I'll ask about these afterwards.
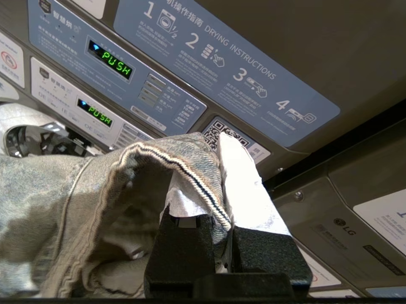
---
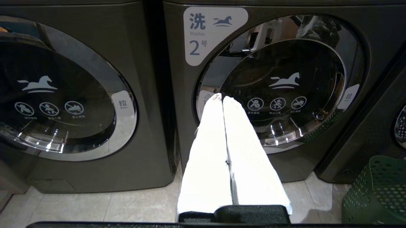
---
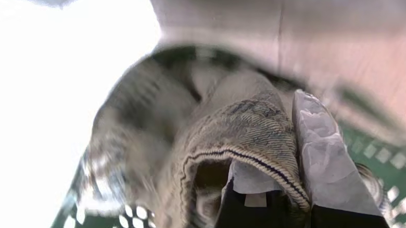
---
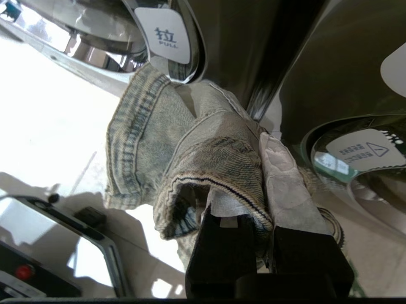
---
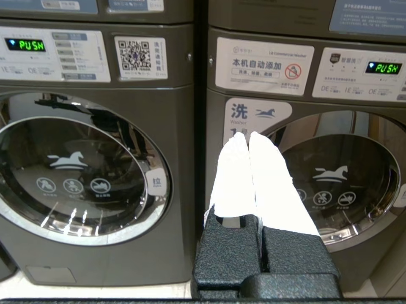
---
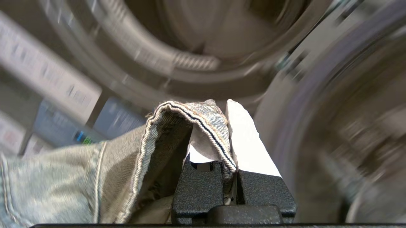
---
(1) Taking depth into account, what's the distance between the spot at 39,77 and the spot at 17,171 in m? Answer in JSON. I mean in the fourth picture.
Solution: {"answer_m": 0.308}
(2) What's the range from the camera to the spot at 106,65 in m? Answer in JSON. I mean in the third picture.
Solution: {"answer_m": 0.571}
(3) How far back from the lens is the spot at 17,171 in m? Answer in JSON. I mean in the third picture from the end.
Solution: {"answer_m": 0.912}
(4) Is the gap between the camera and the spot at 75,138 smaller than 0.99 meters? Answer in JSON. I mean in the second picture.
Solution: {"answer": true}
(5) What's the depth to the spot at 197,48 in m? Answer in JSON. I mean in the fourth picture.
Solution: {"answer_m": 0.325}
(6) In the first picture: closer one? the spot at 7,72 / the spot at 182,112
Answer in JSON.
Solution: {"answer": "spot at 182,112"}
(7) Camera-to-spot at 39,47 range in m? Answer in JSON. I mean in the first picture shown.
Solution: {"answer_m": 0.416}
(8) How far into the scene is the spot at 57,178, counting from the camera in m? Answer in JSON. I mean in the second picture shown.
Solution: {"answer_m": 0.920}
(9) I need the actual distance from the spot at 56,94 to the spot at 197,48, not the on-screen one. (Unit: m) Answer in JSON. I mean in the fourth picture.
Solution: {"answer_m": 0.781}
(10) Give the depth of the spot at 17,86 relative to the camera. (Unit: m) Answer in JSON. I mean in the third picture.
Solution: {"answer_m": 0.567}
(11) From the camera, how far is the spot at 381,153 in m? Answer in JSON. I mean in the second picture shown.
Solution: {"answer_m": 0.884}
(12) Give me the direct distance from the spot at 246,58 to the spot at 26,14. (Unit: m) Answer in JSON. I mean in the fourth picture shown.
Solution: {"answer_m": 0.443}
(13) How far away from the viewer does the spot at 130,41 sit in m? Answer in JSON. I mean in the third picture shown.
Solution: {"answer_m": 0.558}
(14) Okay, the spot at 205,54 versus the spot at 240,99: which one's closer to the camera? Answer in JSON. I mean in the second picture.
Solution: {"answer": "spot at 205,54"}
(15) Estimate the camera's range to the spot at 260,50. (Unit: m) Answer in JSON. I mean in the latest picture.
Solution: {"answer_m": 0.354}
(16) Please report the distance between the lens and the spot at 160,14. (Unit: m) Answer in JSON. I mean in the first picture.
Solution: {"answer_m": 0.307}
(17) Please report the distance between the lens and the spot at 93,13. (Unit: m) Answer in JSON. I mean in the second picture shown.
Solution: {"answer_m": 0.470}
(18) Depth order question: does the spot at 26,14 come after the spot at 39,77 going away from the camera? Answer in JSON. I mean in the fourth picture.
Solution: {"answer": false}
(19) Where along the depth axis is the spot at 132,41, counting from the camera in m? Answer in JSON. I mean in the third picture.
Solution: {"answer_m": 0.557}
